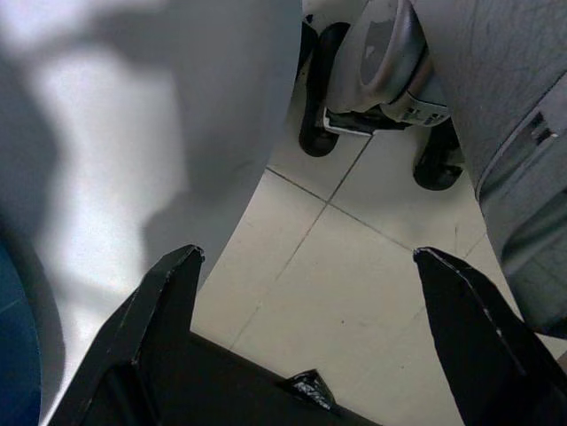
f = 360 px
The floor at (354, 265) and the spot at pixel (33, 256): distance? Tell me briefly. About 634 millimeters apart.
The spot at pixel (241, 285) and the spot at pixel (119, 407): distance? Tell me briefly. About 661 millimeters apart.
The spot at pixel (326, 151) and the spot at pixel (357, 263): distance? Tell me briefly. About 253 millimeters apart.
The spot at pixel (131, 200) and the spot at pixel (344, 272): distance? Tell me briefly. About 617 millimeters apart.
